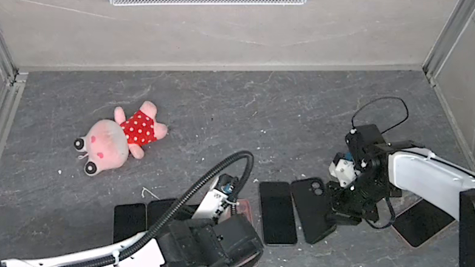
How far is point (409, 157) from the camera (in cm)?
66.3
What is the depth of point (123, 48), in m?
1.204
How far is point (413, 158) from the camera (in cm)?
66.1
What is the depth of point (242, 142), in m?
1.083
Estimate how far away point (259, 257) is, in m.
0.621
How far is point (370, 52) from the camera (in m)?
1.240
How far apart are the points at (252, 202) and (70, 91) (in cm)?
56.5
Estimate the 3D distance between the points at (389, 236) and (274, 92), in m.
0.449
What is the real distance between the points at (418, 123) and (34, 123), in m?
0.974
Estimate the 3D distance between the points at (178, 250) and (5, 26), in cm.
87.6
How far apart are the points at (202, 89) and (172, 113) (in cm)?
11.6
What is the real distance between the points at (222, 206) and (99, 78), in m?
0.661
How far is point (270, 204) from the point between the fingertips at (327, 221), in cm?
12.5
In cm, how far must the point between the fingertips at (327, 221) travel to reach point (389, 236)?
13.3
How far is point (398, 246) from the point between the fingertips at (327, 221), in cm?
15.0
